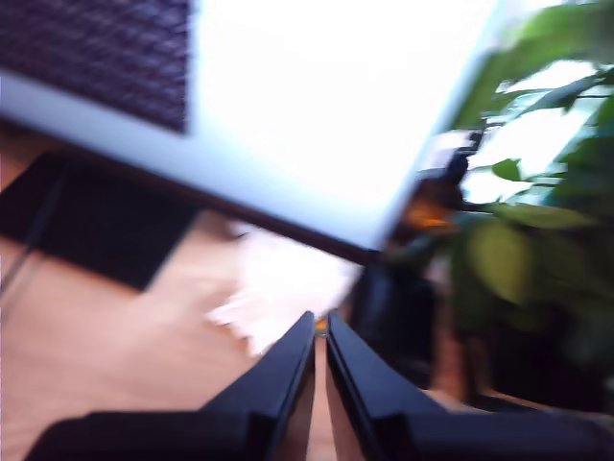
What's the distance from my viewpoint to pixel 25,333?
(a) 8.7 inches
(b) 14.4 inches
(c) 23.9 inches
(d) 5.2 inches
b
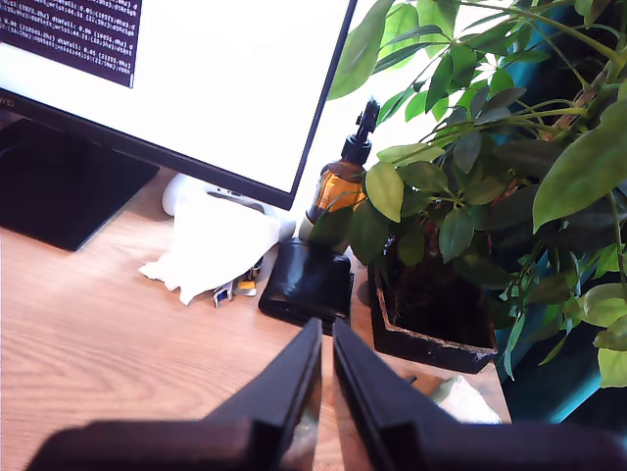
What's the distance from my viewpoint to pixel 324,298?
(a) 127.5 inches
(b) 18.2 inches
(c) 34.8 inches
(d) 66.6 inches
b
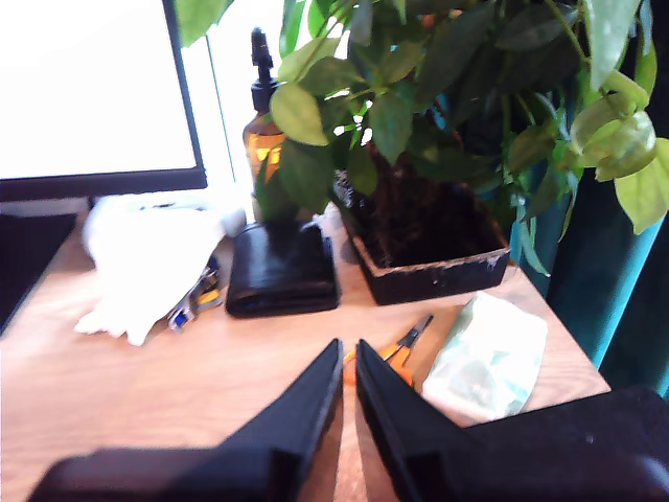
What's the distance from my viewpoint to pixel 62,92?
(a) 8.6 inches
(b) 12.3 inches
b
